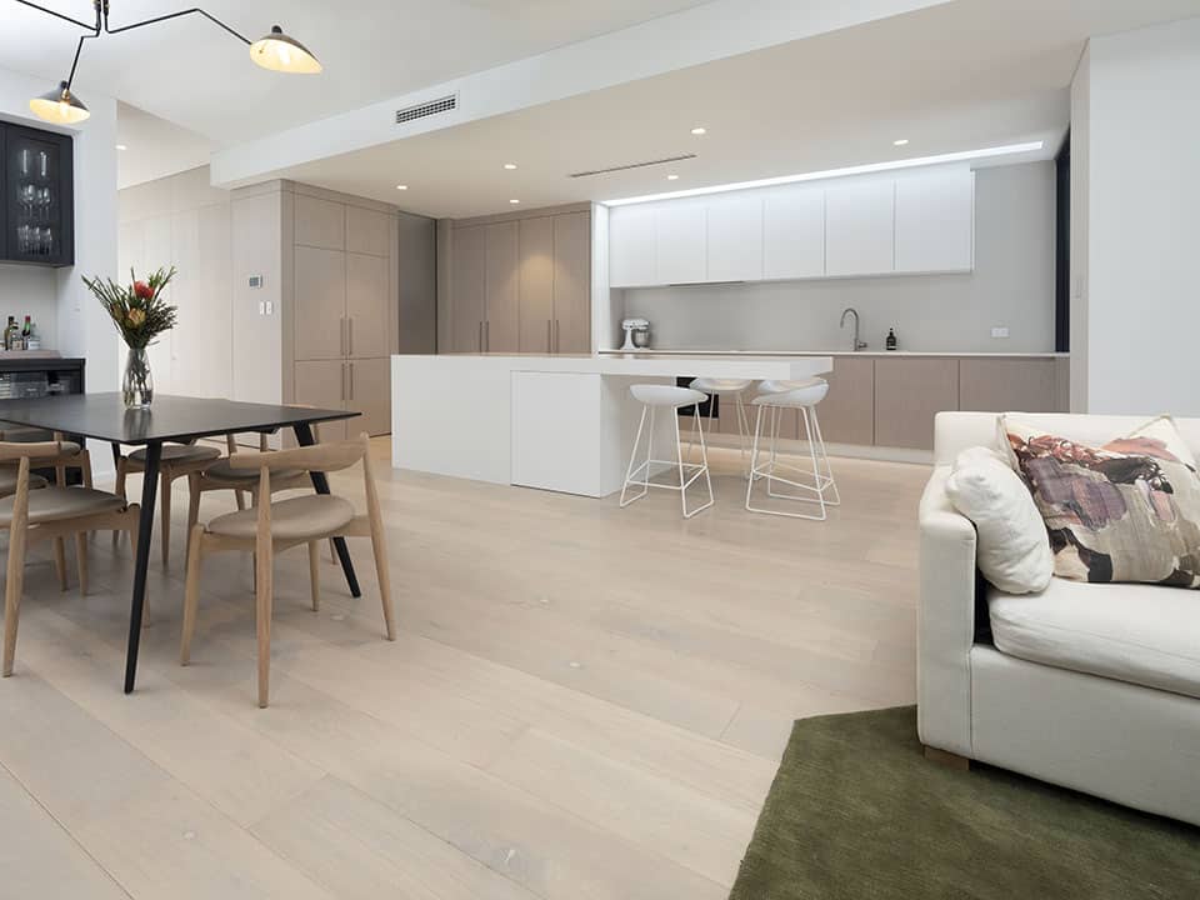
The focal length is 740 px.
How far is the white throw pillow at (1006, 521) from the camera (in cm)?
161.6
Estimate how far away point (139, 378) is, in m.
3.02
